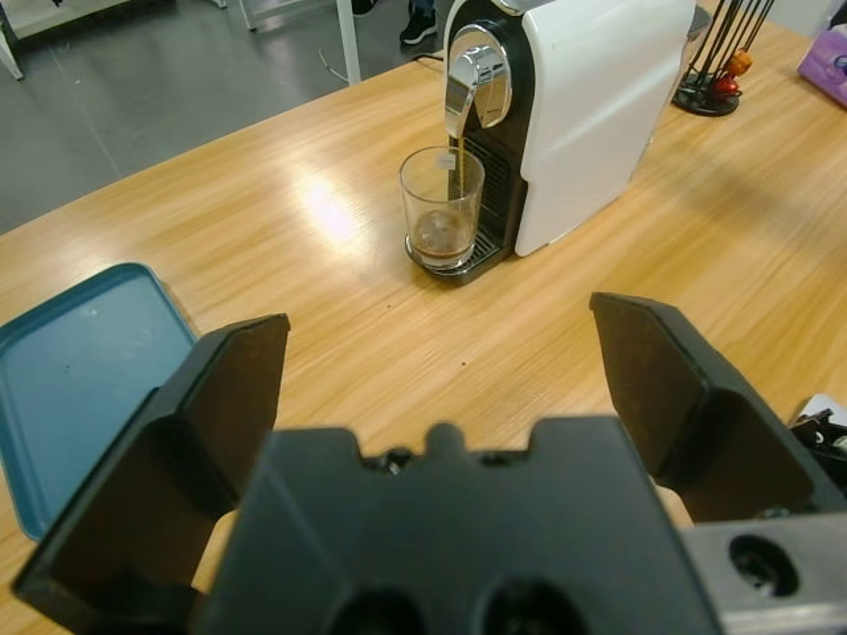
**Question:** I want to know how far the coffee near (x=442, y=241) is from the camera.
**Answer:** 35.2 cm

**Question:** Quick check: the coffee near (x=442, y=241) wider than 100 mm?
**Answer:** no

